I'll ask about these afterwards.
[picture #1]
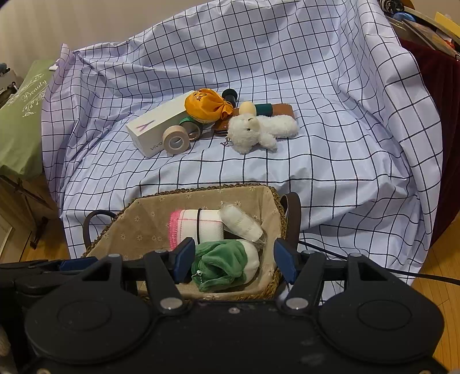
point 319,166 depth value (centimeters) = 29.3
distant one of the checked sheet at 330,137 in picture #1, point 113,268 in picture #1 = checked sheet at 330,137 in picture #1
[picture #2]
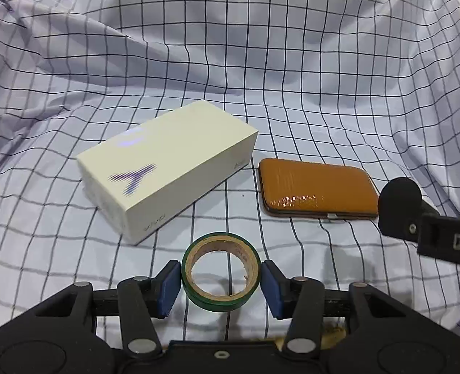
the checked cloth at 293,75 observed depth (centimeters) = 44.9
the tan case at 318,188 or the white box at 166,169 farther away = tan case
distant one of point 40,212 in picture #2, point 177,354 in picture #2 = point 40,212 in picture #2
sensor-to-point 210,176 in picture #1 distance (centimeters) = 32.0
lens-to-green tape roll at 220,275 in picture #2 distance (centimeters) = 21.8
